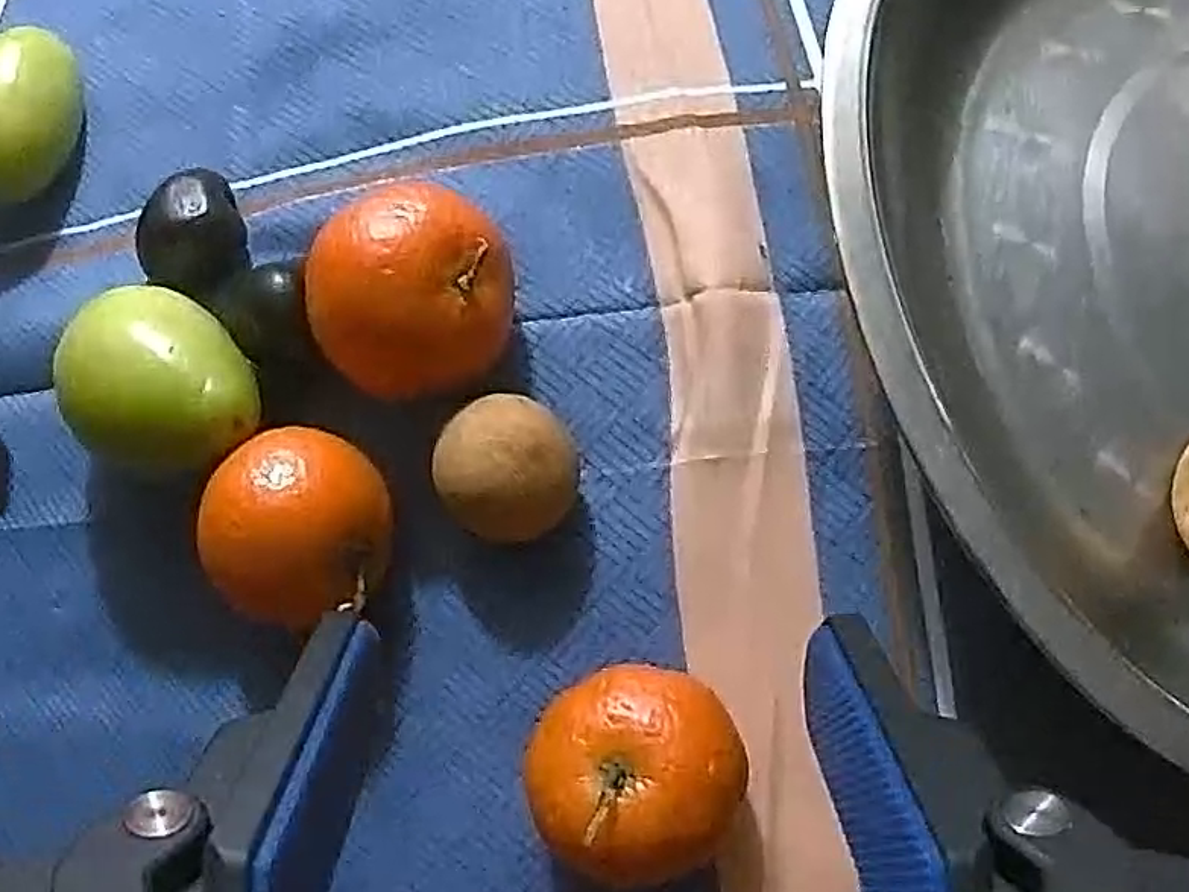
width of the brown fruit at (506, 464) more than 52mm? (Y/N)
N
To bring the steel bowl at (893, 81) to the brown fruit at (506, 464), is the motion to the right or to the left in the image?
left
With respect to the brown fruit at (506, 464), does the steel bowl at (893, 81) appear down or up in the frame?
up
